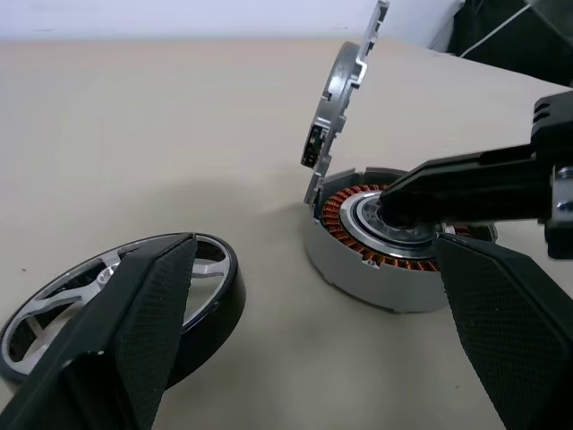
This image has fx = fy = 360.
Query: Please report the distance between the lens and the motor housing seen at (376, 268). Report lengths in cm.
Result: 14.2
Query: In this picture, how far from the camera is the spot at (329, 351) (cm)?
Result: 13.4
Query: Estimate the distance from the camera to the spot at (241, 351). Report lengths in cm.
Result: 12.9
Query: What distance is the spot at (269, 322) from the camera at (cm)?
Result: 14.3
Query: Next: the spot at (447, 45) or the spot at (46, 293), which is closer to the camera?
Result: spot at (46, 293)
